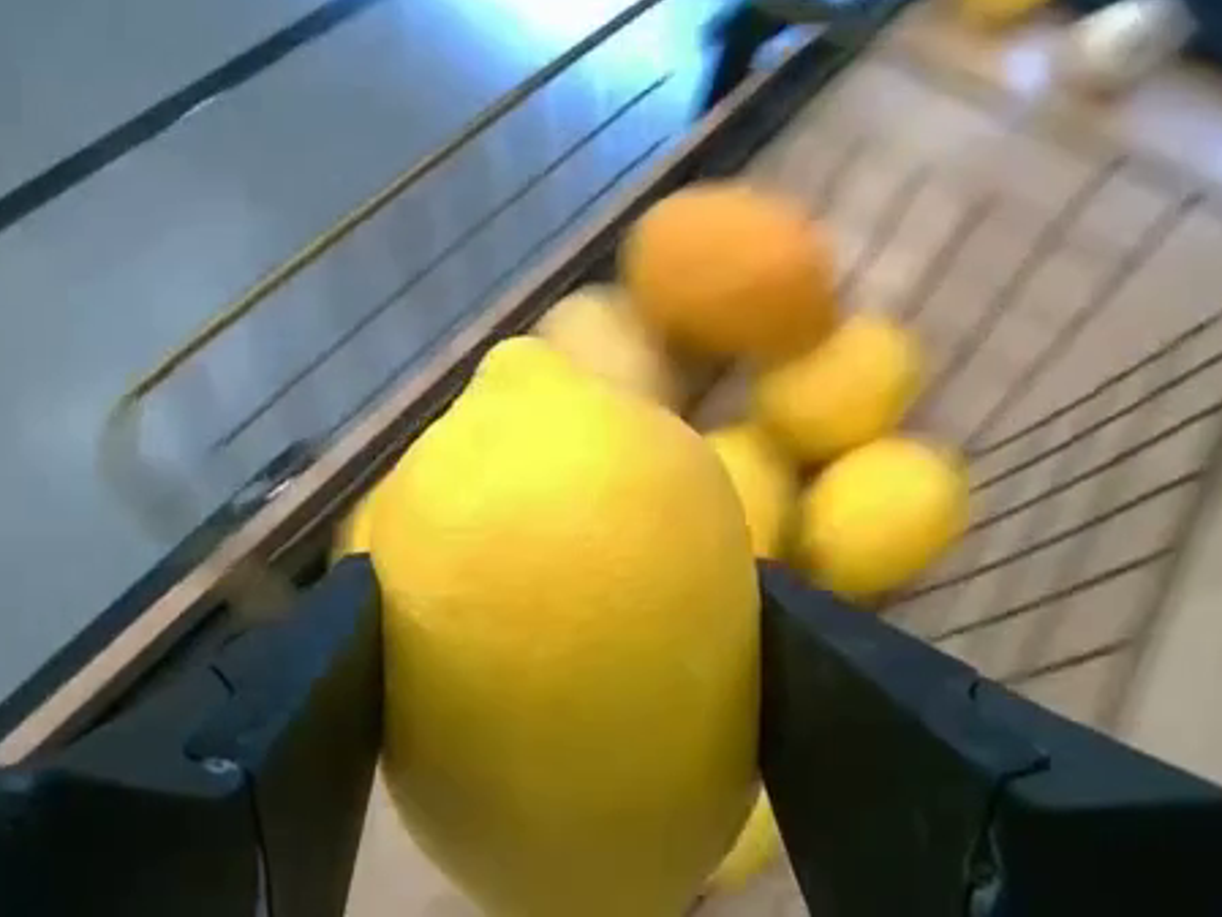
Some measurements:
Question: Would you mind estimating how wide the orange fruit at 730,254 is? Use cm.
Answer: 7.3 centimetres

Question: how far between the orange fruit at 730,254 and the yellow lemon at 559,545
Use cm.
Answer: 24.7 centimetres

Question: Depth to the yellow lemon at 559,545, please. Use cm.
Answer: 8.1 centimetres

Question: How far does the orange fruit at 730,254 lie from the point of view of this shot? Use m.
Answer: 0.304 metres

